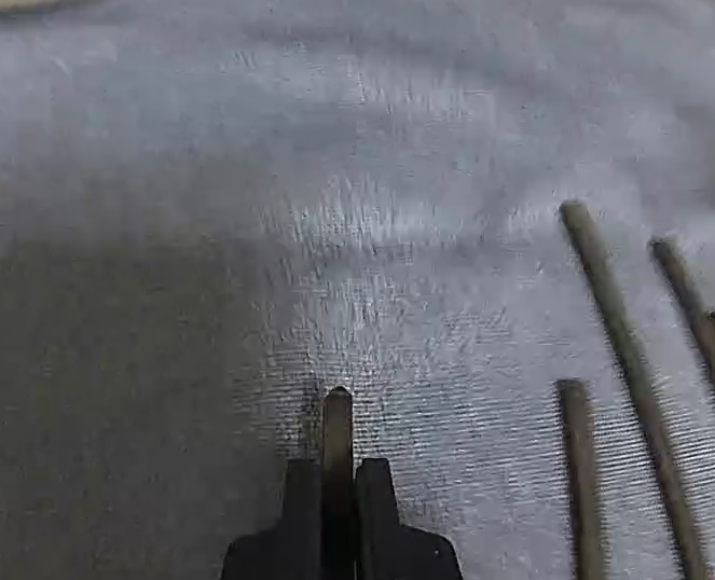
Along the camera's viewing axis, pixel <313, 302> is 16.0 centimeters out.
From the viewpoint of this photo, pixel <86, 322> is 14.7 centimeters away.
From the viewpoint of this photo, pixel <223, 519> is 13.1 centimeters away.
